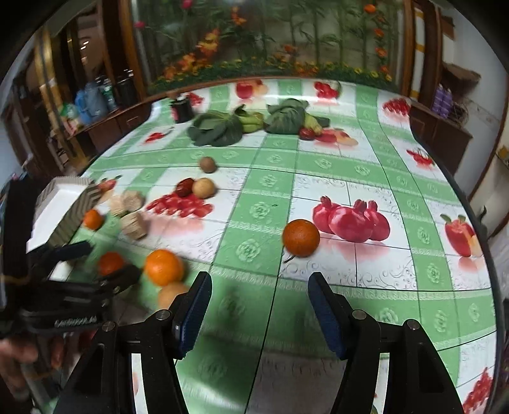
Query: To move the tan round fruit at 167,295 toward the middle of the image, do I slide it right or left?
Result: right
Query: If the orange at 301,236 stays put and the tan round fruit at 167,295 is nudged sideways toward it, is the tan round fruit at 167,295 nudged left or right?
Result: right
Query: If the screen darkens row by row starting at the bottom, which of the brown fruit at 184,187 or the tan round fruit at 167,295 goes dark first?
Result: the tan round fruit
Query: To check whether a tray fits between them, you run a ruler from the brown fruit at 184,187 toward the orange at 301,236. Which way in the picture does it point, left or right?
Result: right
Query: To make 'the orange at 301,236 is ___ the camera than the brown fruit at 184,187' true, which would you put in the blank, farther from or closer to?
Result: closer to
